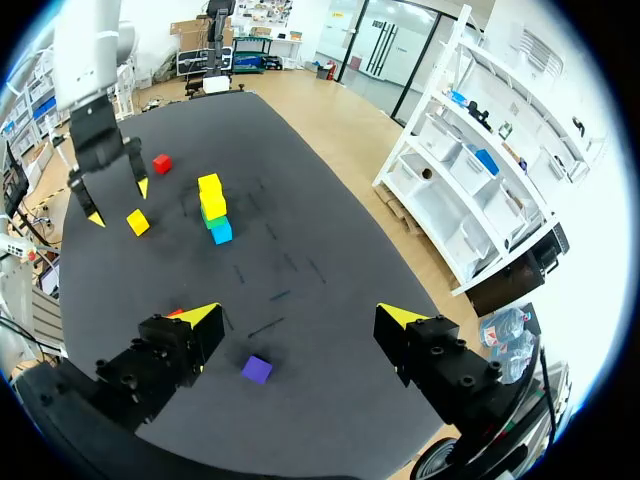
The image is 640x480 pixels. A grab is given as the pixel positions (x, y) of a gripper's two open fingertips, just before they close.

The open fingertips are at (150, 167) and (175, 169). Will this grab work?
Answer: Yes

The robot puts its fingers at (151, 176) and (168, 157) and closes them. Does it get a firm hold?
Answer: Yes

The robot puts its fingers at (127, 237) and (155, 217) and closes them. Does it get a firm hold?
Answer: Yes

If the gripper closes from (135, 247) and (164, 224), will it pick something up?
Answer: No

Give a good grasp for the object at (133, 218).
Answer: [[129, 234], [150, 216]]

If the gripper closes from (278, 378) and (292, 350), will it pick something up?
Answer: No

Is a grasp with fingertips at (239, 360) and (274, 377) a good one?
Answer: Yes

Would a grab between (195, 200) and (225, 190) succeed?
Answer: Yes

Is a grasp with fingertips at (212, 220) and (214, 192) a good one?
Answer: No

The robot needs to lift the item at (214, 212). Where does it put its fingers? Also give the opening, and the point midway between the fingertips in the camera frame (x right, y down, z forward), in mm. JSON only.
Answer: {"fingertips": [[196, 211], [230, 200]], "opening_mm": 55, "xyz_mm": [-142, -42, 297]}

